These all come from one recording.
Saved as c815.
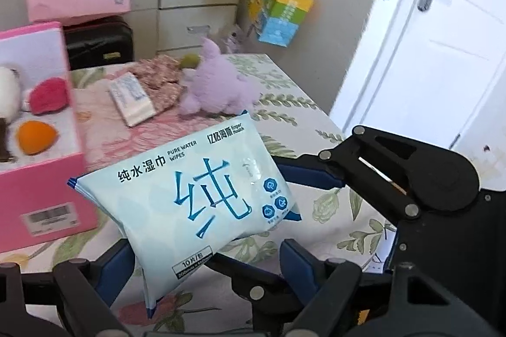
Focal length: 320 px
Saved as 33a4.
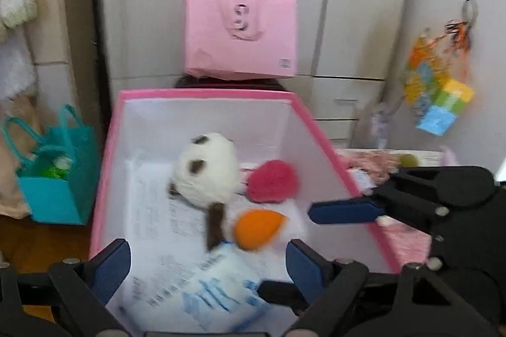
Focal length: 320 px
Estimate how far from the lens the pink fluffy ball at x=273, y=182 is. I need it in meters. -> Its depth is about 0.363 meters.
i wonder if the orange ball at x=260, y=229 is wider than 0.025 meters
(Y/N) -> Y
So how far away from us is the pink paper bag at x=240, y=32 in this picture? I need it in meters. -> That's 0.844 meters.
